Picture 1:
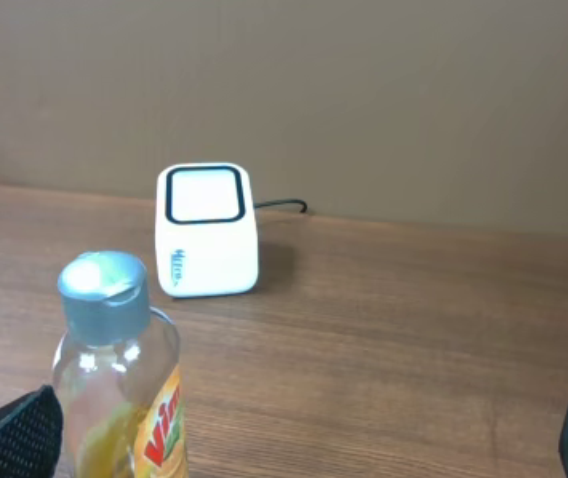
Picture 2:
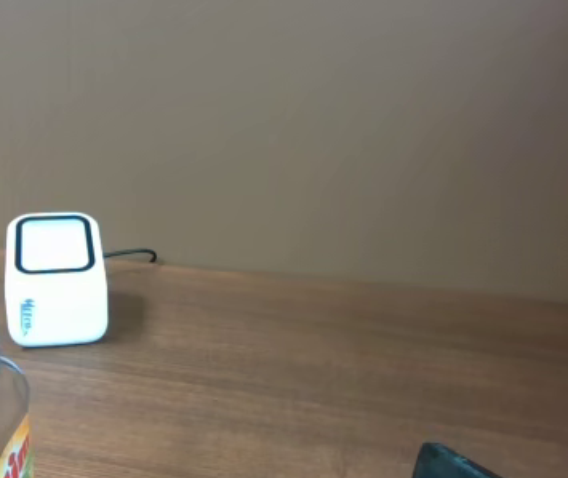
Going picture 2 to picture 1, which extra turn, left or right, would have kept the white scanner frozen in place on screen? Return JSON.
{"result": "right"}
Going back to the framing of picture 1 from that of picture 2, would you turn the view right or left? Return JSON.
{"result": "left"}
